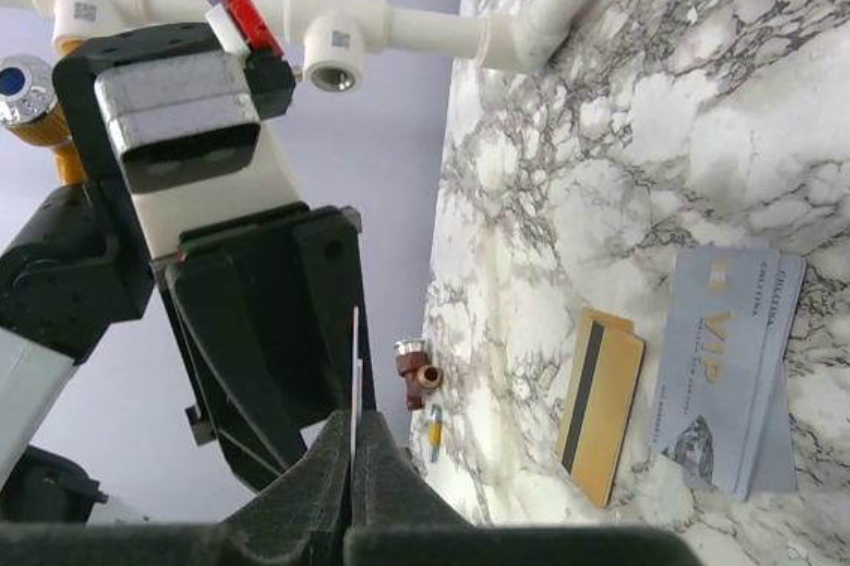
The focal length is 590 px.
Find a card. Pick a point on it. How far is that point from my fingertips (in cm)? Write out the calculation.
Where the fingertips would meet: at (360, 424), depth: about 14.9 cm
Card: at (715, 331), depth: about 21.8 cm
Ahead = object depth - fingertip depth = 21.8 - 14.9 = 6.9 cm
Right of the fingertips: about 13.0 cm
Down from the fingertips: about -2.5 cm
Straight-line distance = sqrt(ahead^2 + right^2 + down^2) = sqrt(6.9^2 + 13.0^2 + (-2.5)^2) = 14.9 cm
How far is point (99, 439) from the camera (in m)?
0.78
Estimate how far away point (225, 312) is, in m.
0.19
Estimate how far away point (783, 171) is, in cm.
19.5
